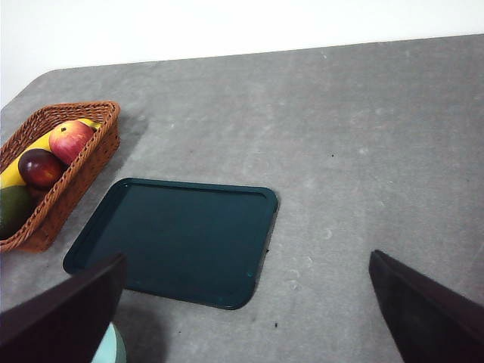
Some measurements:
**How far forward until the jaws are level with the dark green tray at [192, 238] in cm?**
27.2 centimetres.

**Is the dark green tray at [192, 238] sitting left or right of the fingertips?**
Left.

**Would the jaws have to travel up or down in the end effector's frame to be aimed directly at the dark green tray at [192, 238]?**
Down.

